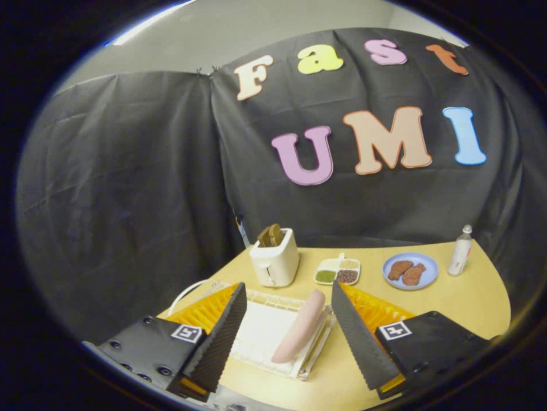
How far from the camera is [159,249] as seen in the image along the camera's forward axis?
677 millimetres

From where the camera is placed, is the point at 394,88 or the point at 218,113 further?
the point at 218,113

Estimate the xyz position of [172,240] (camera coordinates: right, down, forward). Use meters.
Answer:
(-0.453, 0.168, 0.734)

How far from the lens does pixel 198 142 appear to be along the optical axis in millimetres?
865

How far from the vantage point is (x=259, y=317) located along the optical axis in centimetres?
44.9

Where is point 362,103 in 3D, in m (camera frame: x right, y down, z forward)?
(0.359, -0.507, 0.609)

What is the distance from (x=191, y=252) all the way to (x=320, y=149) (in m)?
0.81

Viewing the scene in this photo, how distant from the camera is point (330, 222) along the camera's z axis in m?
0.90

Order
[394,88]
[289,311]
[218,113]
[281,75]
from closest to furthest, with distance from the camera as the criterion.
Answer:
[289,311], [394,88], [281,75], [218,113]

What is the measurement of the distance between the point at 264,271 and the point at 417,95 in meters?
1.01

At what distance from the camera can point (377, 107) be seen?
0.59 m

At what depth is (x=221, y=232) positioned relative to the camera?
97.6 centimetres

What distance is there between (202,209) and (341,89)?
0.92m

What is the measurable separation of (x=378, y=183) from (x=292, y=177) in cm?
42.0

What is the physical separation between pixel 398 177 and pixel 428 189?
154mm

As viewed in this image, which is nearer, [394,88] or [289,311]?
[289,311]

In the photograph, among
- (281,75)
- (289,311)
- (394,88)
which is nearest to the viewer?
(289,311)

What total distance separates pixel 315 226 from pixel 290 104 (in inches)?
28.66

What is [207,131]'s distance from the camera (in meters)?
0.90

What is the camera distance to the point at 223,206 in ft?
3.30

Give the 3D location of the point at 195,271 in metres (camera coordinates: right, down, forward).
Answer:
(-0.387, 0.358, 0.800)

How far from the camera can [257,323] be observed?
421 mm

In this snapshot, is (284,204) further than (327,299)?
Yes
